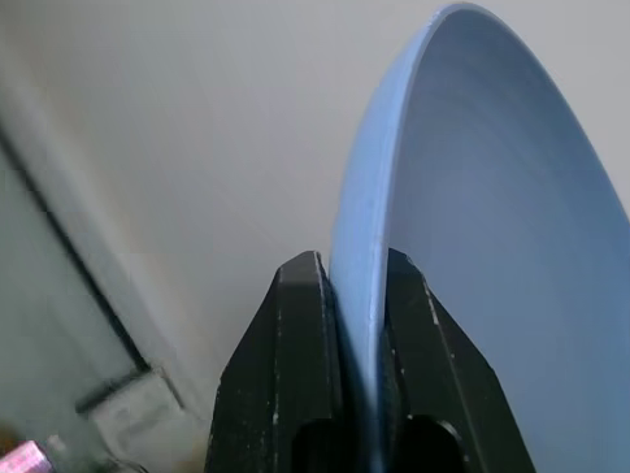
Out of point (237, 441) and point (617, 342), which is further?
point (617, 342)

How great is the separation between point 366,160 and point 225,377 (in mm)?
42

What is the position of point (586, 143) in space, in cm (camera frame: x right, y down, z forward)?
(10.6, -3.6, 20.5)

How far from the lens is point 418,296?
73mm

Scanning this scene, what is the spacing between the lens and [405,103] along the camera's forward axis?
0.09m

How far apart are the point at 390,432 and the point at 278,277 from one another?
0.090ft

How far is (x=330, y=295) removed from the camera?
3.02 inches

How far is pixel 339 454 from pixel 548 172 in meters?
0.17

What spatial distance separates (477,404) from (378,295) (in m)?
0.02

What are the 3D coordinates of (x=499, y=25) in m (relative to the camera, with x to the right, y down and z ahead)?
(0.051, -0.059, 0.145)

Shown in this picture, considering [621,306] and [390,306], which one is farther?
[621,306]

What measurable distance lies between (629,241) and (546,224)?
0.04 m

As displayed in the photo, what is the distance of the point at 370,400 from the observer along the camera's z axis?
2.59 inches

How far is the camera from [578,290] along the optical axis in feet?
0.68

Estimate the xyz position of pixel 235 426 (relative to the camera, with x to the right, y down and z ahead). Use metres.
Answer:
(-0.009, 0.022, 0.060)

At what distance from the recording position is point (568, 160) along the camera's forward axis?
203 millimetres

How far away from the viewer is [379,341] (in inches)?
2.71

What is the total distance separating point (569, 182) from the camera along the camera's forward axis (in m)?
0.21

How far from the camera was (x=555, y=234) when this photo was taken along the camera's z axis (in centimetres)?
20.4

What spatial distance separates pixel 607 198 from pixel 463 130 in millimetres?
96

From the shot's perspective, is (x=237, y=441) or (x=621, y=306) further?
(x=621, y=306)
